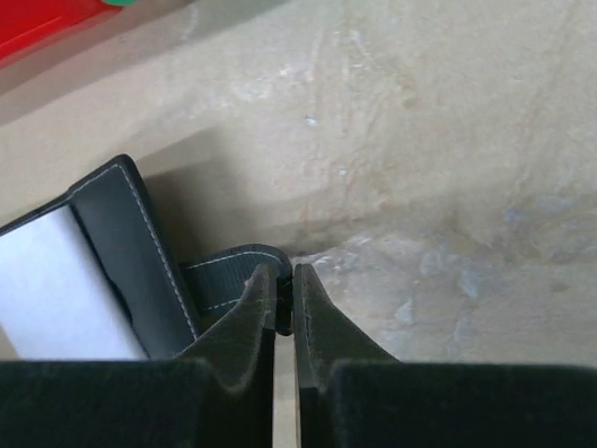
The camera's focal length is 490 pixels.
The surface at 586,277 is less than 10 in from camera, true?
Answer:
yes
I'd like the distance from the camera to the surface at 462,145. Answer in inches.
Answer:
5.9
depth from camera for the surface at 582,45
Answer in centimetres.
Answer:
12.9
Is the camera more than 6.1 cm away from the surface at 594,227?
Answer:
yes
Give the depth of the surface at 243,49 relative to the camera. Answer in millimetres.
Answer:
165
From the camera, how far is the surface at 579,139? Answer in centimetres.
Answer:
13.7
